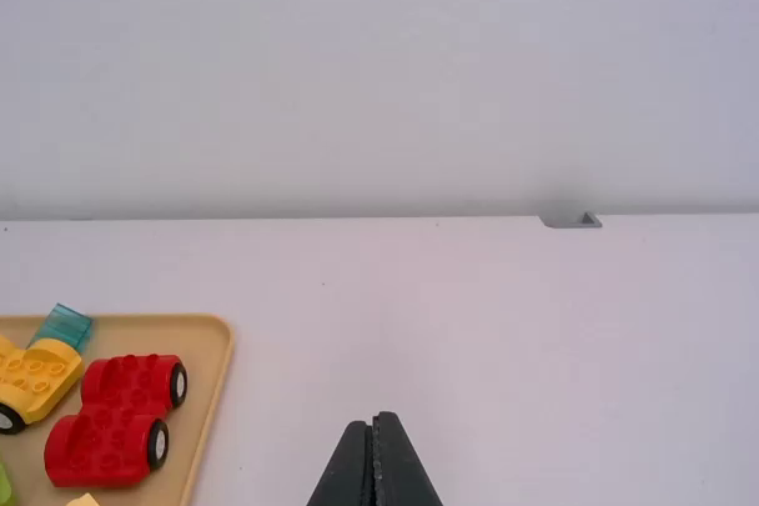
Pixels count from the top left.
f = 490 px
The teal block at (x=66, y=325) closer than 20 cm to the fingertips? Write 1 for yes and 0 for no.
0
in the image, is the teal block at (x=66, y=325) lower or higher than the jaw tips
higher
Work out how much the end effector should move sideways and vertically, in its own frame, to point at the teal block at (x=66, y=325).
left: 23.4 cm and down: 13.1 cm
